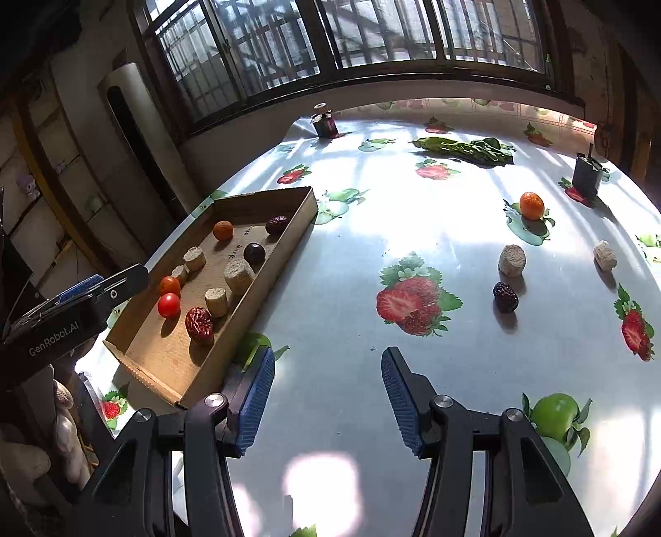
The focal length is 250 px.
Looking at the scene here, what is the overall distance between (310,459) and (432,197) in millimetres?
317

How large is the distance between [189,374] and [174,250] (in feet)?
0.706

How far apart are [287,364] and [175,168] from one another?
1966 millimetres

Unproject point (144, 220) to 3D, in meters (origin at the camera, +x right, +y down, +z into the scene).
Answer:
(-1.416, -0.503, 1.560)

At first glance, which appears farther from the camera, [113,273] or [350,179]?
[113,273]

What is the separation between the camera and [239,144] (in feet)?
4.765

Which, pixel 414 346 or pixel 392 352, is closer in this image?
pixel 392 352

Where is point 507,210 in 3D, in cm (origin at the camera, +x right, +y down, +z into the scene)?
(22.6, -9.3, 24.7)

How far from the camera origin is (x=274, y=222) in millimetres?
313

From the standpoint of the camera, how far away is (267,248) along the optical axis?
30.9 centimetres

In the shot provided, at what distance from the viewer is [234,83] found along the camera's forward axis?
3.917 ft

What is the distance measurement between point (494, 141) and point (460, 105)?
20.9cm

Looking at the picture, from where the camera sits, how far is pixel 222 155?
155.6 centimetres

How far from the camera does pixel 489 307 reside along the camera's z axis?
0.181 m

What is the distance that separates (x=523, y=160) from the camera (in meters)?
0.321

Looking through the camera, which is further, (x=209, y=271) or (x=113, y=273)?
(x=113, y=273)

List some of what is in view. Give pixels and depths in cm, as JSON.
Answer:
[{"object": "tablecloth", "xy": [351, 231], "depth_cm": 29.1}]

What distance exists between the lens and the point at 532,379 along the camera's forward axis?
0.130 meters
